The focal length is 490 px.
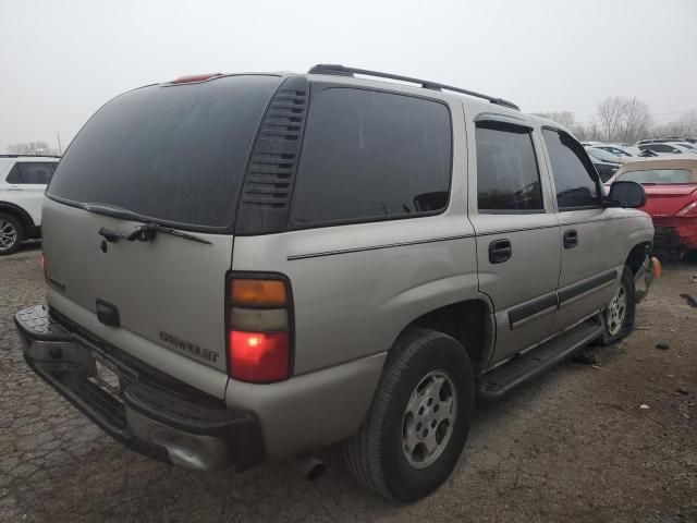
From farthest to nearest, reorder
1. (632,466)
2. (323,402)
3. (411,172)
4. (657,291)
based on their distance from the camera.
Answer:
(657,291), (632,466), (411,172), (323,402)

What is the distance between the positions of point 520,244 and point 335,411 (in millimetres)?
1446

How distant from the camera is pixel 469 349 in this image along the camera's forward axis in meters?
2.66

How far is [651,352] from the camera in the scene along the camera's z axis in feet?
14.0

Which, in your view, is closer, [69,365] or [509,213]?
[69,365]

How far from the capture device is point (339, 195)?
185 cm

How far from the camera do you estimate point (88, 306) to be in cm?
227

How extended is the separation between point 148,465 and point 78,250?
116cm

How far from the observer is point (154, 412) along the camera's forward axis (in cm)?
172

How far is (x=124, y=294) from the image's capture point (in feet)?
6.57

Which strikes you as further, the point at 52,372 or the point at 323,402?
the point at 52,372

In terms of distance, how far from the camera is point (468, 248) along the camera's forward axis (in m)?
2.32

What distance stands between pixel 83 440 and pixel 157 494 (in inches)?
29.1

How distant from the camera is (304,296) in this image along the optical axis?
1659 mm

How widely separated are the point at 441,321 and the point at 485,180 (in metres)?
0.78

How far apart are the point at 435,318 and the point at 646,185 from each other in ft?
21.5

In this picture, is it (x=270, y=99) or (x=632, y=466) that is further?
(x=632, y=466)

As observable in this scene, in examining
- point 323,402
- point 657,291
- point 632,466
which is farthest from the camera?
point 657,291

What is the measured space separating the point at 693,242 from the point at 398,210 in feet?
21.0

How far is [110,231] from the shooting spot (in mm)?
1948

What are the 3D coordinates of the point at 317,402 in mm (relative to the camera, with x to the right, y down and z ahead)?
(-112, 508, 1763)

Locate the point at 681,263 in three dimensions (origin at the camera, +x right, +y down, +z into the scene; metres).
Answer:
(5.22, 0.03, 7.67)

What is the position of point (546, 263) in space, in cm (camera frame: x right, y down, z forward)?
(118, 1, 291)
